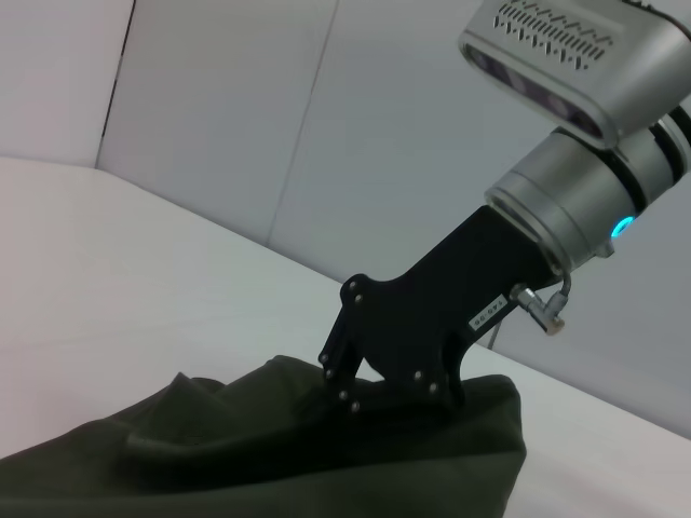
(1) Looking at this photo, what's the depth of the pale wall located at (378,130)? In metres, please. Number only.
Solution: 0.928
(2) In the actual world, the pale wall located at (378,130) is how far from point (284,121)? In metres, please. Number only.
Solution: 0.160
(3) Roughly how much farther back than point (457,207) is point (64,163)? In metres, please. Number only.
Solution: 0.241
(4) Depth reading at the shirt located at (271,454)? In metres, please. Number only.
Solution: 0.372
(5) Which is closer to where the photo was taken from, point (168,468) or point (284,121)?
Solution: point (168,468)
(6) Estimate the distance that separates point (168,468) and the shirt located at (271,454). In metres, please. Number only.
Solution: 0.056
(7) what depth is point (333,256) at
In metres, please. Number only.
Solution: 0.973
(8) Camera distance of point (84,136)? In metres, please. Number only.
Solution: 1.127
